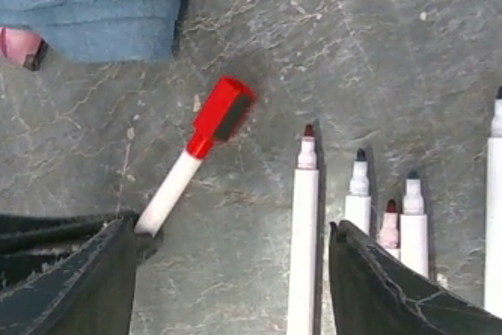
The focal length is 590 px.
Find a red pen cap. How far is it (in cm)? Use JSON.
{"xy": [226, 107], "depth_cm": 22.2}
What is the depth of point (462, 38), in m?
0.197
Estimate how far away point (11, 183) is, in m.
0.300
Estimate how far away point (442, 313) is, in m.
0.089
